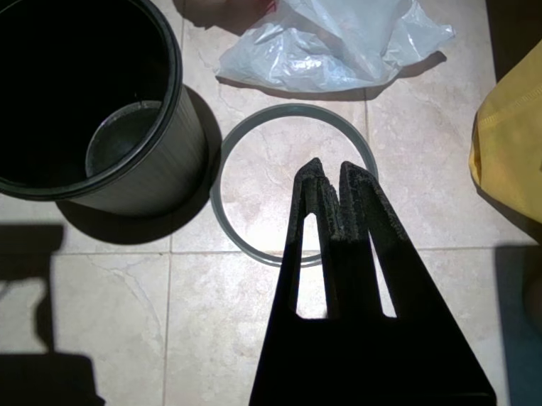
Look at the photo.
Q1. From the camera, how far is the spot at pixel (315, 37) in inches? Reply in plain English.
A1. The z-distance from the camera to the spot at pixel (315, 37) is 25.2 in.

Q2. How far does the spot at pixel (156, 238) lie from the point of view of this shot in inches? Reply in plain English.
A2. The depth of the spot at pixel (156, 238) is 27.8 in.

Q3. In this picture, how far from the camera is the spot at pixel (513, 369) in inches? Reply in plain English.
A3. From the lens, the spot at pixel (513, 369) is about 24.6 in away.

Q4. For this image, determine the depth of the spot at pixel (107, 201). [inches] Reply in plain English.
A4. From the lens, the spot at pixel (107, 201) is about 21.3 in away.

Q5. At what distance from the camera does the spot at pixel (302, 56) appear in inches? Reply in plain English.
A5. Measured from the camera, the spot at pixel (302, 56) is 26.3 in away.

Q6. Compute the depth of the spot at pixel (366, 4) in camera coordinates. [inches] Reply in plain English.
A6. In camera coordinates, the spot at pixel (366, 4) has a depth of 24.2 in.

